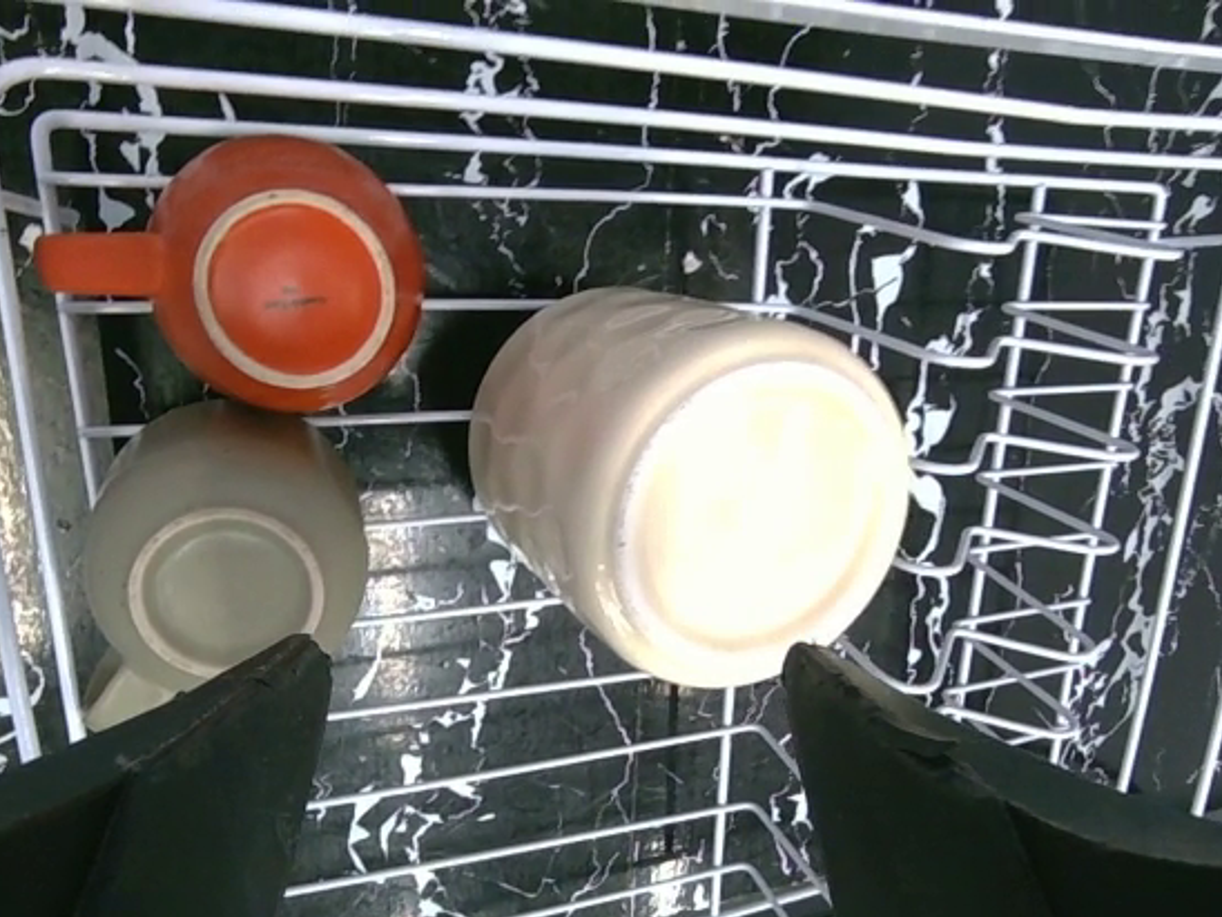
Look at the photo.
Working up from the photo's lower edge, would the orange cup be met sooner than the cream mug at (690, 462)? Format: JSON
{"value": "no"}
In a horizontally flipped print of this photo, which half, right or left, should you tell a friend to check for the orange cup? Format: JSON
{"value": "right"}
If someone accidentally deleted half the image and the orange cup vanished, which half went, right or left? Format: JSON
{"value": "left"}
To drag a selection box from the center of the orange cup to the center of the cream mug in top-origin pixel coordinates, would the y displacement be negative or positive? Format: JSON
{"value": "positive"}
